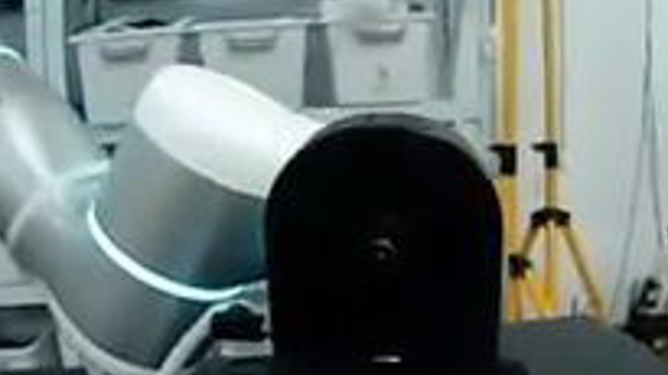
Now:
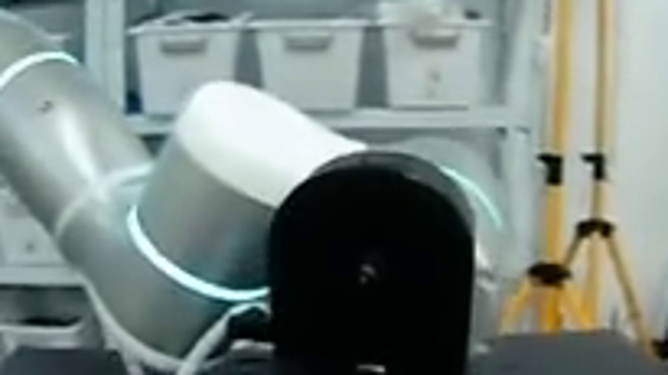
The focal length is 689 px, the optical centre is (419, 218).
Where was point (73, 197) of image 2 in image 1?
[26, 199]
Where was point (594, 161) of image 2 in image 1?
[546, 150]
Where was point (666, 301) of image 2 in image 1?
[625, 287]
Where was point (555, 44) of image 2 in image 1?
[502, 33]
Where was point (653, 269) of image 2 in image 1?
[610, 255]
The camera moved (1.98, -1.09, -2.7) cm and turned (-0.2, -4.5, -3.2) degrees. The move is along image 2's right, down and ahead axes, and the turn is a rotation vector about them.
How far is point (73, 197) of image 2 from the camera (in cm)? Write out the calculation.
In image 1: (26, 199)
Lens distortion: too large to triangulate
Depth by eye ≈ 39.3 cm
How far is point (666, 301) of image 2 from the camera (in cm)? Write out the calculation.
In image 1: (625, 287)
Lens distortion: too large to triangulate
Depth by eye ≈ 252.3 cm
